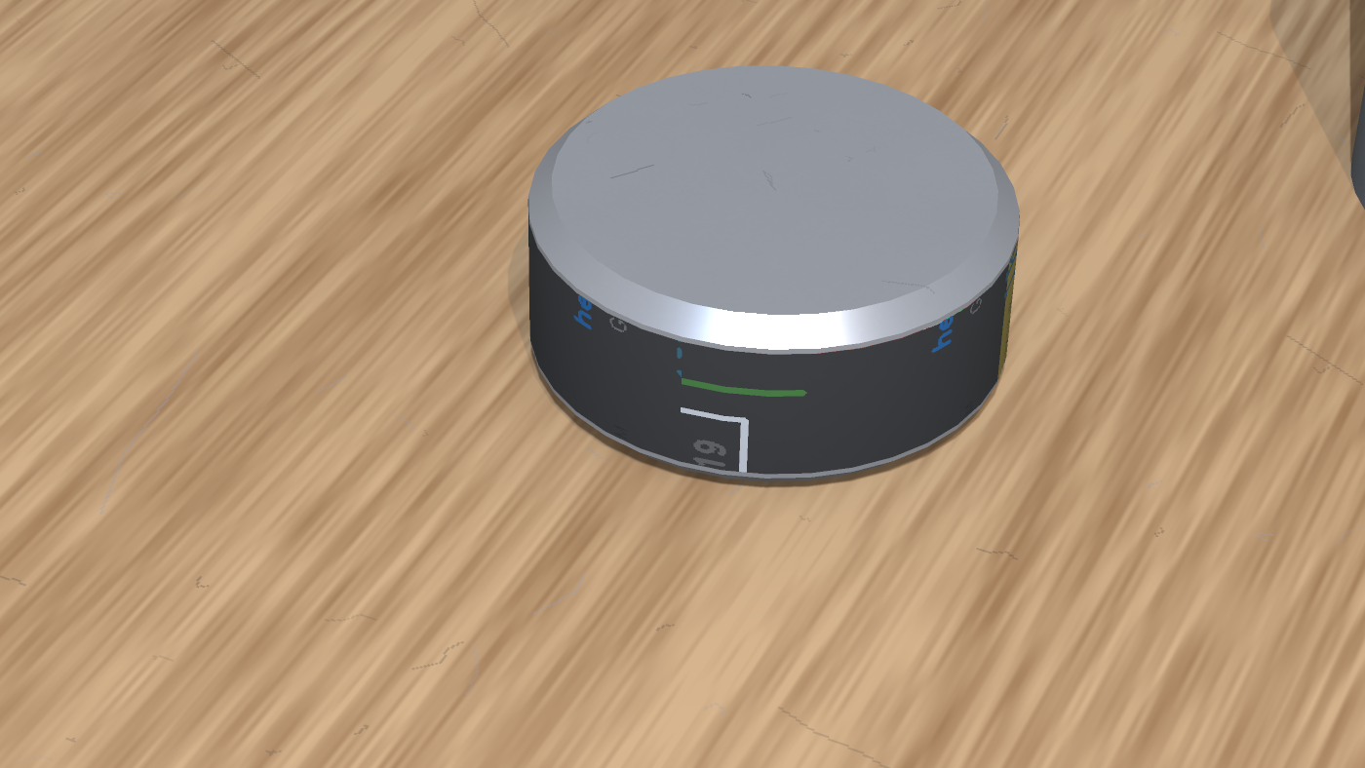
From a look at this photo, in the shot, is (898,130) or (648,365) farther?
(898,130)

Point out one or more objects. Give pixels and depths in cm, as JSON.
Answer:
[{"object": "can", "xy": [771, 272], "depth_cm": 52.9}]

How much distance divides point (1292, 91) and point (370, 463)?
0.706 ft

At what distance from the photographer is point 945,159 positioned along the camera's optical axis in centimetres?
55.7

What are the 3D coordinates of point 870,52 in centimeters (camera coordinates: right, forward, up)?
(3.8, 65.1, 6.8)

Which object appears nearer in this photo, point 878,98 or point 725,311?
point 725,311

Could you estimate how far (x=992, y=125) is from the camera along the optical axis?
63.0 cm

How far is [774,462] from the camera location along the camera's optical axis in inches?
20.97

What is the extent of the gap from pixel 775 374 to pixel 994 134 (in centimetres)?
12.6

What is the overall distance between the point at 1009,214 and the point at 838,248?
33 millimetres

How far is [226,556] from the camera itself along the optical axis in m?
0.522

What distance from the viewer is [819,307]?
20.51 inches

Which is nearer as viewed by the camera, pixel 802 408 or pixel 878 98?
pixel 802 408

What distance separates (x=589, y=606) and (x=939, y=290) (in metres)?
0.078

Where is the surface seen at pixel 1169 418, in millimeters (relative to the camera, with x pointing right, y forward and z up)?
(85, 556, -6)

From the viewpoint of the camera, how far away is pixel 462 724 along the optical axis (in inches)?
19.36

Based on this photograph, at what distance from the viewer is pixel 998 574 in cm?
52.2

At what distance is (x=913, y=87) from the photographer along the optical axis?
0.641 m
